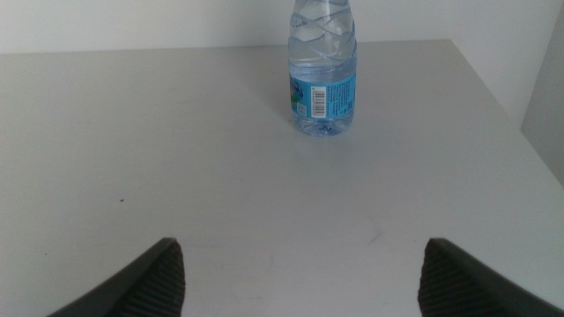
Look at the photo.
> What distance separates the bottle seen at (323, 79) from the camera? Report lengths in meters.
About 0.372 meters.
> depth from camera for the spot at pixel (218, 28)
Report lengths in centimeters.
The camera is 60.7 centimeters from the spot at pixel (218, 28).
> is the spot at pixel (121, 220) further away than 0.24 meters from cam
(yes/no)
Yes.
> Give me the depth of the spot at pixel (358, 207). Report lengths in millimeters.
Approximately 326 millimeters.
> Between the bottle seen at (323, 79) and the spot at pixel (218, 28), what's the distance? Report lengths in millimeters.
298 millimeters
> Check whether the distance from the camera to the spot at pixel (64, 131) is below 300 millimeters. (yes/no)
No.
